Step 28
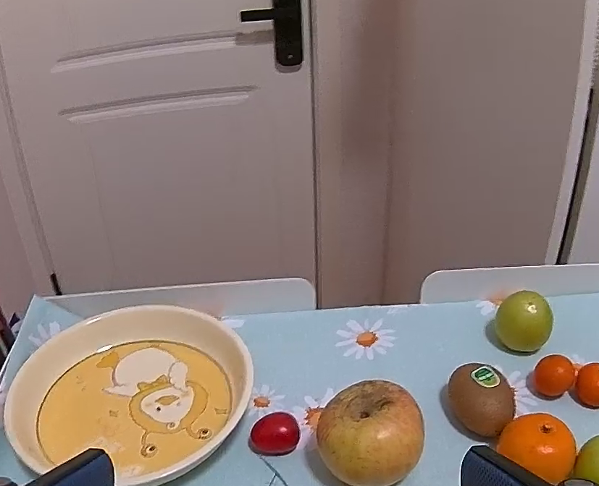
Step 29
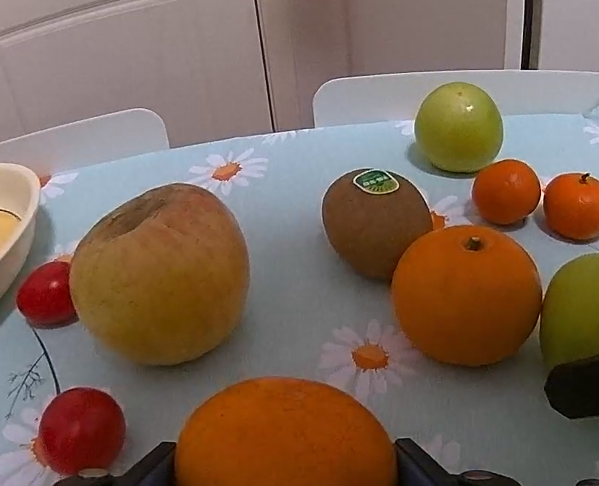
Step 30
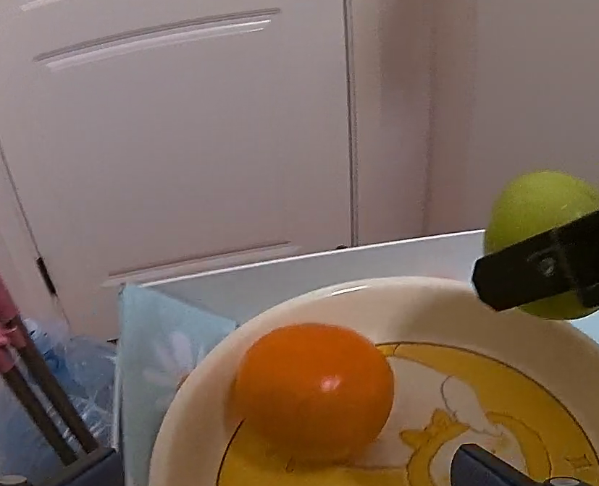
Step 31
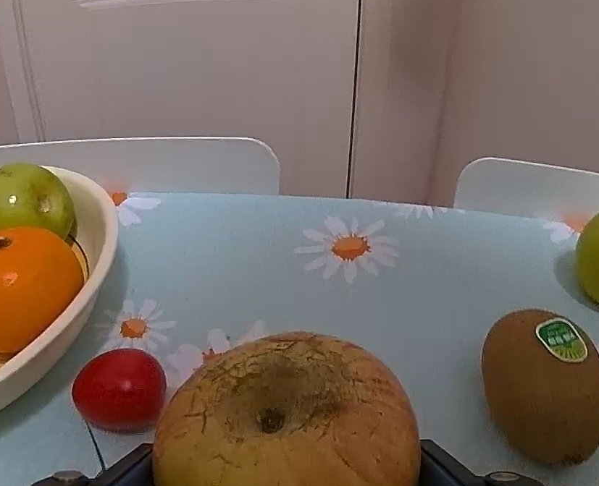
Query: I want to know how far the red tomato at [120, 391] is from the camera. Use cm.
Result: 17.3 centimetres.
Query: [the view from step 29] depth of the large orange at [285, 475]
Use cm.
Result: The camera is 11.1 centimetres from the large orange at [285, 475].
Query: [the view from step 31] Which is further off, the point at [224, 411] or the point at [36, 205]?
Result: That would be the point at [36, 205].
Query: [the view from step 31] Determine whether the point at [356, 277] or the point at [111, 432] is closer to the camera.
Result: The point at [111, 432], I think.
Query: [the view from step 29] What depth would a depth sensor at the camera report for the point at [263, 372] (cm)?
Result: The depth is 20.5 centimetres.
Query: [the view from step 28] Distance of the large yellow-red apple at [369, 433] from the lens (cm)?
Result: About 31.2 centimetres.
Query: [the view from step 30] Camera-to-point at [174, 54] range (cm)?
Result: Its depth is about 101.7 centimetres.
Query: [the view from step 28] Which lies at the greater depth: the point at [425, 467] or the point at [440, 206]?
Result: It would be the point at [440, 206].
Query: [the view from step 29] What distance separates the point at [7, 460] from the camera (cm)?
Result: It's about 17.8 centimetres away.
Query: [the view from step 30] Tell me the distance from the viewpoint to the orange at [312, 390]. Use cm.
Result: The camera is 18.5 centimetres from the orange at [312, 390].
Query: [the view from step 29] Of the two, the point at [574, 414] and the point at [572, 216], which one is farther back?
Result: The point at [572, 216] sits farther back.
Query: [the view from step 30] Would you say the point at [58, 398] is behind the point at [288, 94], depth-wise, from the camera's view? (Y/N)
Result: N
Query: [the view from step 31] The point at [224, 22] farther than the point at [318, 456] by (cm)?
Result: Roughly 97.2 centimetres.
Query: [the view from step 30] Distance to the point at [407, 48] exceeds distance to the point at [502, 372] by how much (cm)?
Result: Approximately 86.1 centimetres.
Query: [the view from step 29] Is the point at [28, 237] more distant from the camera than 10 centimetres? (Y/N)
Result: Y
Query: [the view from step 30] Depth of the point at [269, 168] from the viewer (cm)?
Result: 119.7 centimetres, roughly.
